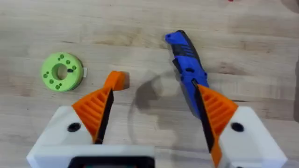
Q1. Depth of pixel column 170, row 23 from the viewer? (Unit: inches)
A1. approximately 15.4 in

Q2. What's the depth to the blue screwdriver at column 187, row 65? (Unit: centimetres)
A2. approximately 35.0 cm

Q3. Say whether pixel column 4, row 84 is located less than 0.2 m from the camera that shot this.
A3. nope

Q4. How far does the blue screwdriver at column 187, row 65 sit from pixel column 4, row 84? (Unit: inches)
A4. approximately 17.0 in

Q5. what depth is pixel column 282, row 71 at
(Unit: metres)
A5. approximately 0.378 m

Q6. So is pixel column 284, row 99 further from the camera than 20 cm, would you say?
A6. yep

